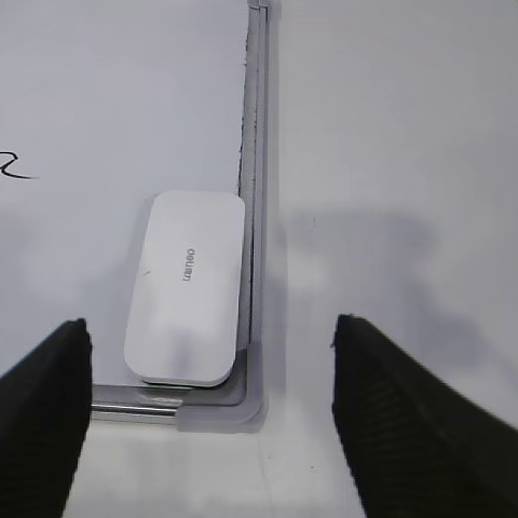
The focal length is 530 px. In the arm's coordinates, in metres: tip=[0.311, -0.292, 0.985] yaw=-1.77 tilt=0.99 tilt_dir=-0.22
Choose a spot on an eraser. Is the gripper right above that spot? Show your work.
Eraser: pixel (188, 285)
Spot straight below the gripper: (196, 483)
Offset right in the picture ≈ -0.005 m
Offset up in the picture ≈ 0.101 m
Picture right, in the arm's axes = (cos(yaw), sin(yaw)) = (cos(-1.77), sin(-1.77)) = (-0.198, -0.980)
Picture up, in the arm's axes = (-sin(yaw), cos(yaw)) = (0.980, -0.198)
Move = offset right × picture right + offset up × picture up = -0.005 × (-0.198, -0.980) + 0.101 × (0.980, -0.198) = (0.100, -0.015) m
Target = tip + move = (0.311, -0.292) + (0.100, -0.015) = (0.411, -0.307) m
Length of the move = √(0.100² + (-0.015)²) = 0.101 m
Lined up (within 0.02 m)? 0.101 ≥ 0.02, so no
